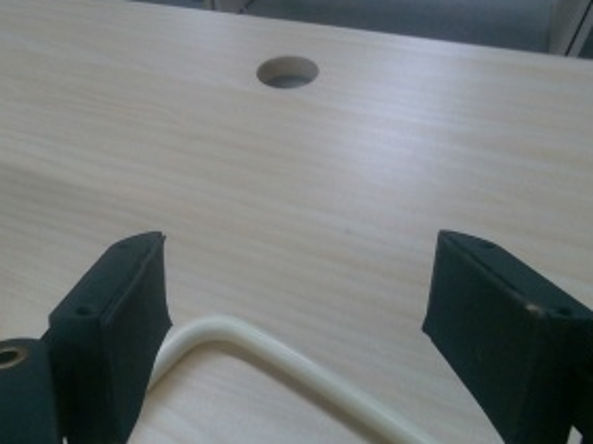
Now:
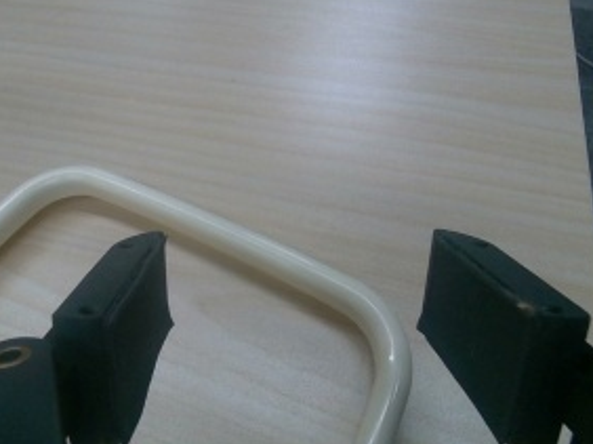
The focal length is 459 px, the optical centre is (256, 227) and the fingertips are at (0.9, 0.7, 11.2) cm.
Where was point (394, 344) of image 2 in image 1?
out of view
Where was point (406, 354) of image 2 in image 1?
out of view
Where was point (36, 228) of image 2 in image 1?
[184, 364]
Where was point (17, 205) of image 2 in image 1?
[175, 346]
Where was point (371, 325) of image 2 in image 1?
out of view
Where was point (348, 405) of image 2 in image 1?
out of view
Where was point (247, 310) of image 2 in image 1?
out of view
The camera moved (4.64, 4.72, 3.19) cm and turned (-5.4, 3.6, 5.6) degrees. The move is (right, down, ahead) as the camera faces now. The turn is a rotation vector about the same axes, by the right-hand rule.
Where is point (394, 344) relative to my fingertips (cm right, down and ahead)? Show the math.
Match in image 1: out of view, so can't triangulate
Depth ≈ 13.9 cm
Right of the camera = (x − centre x) × depth ÷ focal length = (394 − 256) × 13.9 ÷ 459 = 4.2 cm
Down from the camera = (y − centre y) × depth ÷ focal length = (344 − 227) × 13.9 ÷ 459 = 3.5 cm
Offset = (right, down, depth) − fingertips = (4.2, 3.5, 13.9) − (0.9, 0.7, 11.2) = (3.3, 2.8, 2.7) cm
Between the fingers? no
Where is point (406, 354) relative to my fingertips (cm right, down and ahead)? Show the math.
Match in image 1: out of view, so can't triangulate
Depth ≈ 13.9 cm
Right of the camera = (x − centre x) × depth ÷ focal length = (406 − 256) × 13.9 ÷ 459 = 4.5 cm
Down from the camera = (y − centre y) × depth ÷ focal length = (354 − 227) × 13.9 ÷ 459 = 3.8 cm
Offset = (right, down, depth) − fingertips = (4.5, 3.8, 13.9) − (0.9, 0.7, 11.2) = (3.6, 3.1, 2.7) cm
Between the fingers? no
